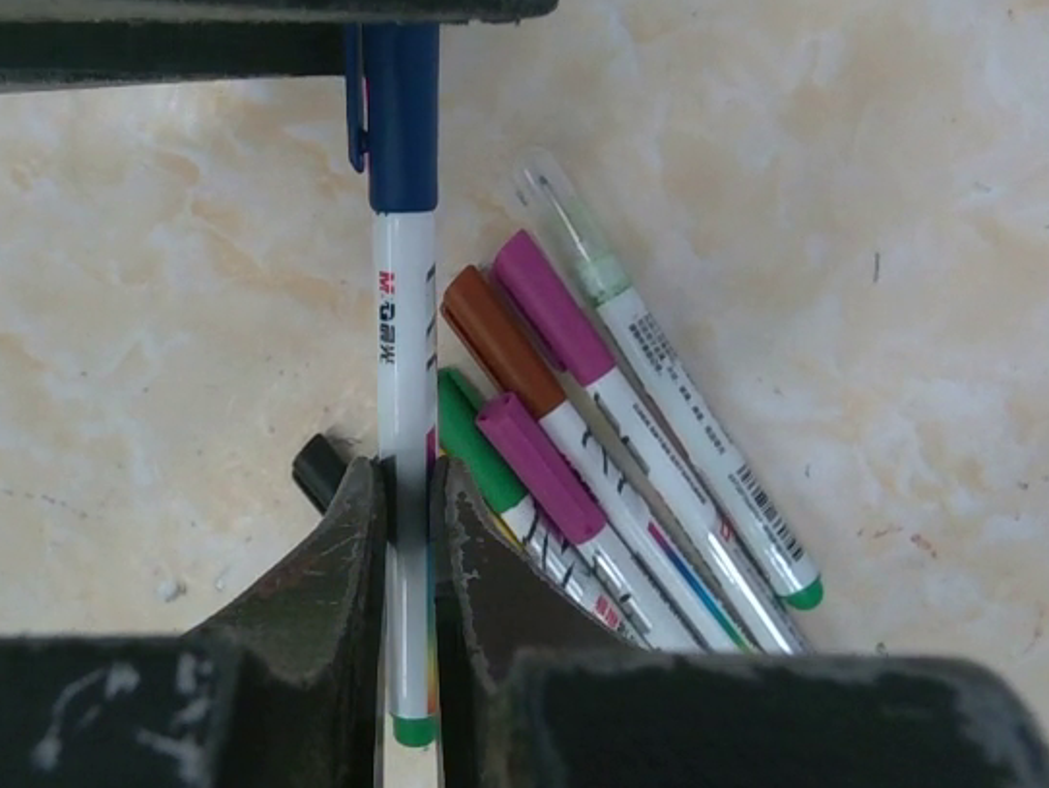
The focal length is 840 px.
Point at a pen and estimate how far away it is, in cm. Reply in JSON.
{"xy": [544, 190], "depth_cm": 21.7}
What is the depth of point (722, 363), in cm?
21.6
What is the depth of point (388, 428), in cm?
13.9
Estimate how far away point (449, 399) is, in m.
0.214
